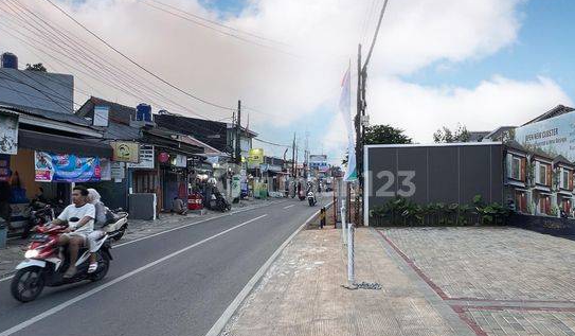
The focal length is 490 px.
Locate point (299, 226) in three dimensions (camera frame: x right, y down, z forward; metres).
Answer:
(0.48, 2.34, 19.42)

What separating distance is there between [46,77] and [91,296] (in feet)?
67.4

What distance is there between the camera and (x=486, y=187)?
57.2ft

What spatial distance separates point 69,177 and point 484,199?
14.1 metres

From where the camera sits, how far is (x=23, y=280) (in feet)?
23.3

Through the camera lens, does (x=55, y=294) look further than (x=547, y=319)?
Yes

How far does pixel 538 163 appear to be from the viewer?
15035 mm

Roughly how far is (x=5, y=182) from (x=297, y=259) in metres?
10.7

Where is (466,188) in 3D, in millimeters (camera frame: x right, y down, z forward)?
(6578, 740, 17535)

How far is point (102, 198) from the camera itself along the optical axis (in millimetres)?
22821

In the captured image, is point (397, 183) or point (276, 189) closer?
point (397, 183)

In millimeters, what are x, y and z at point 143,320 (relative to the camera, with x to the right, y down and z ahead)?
(-1768, 1881, 6048)

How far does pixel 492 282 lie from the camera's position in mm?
7775

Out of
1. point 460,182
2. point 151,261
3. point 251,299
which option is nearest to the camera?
point 251,299

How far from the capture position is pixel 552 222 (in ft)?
45.9

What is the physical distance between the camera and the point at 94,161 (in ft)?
54.6

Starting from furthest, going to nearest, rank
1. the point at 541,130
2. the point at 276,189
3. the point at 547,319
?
the point at 276,189 → the point at 541,130 → the point at 547,319

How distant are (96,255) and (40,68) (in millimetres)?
37883

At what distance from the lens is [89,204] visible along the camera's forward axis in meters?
8.40

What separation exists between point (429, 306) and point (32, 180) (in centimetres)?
1587

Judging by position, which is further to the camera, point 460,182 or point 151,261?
point 460,182

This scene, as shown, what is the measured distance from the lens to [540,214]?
589 inches

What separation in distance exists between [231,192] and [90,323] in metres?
32.8
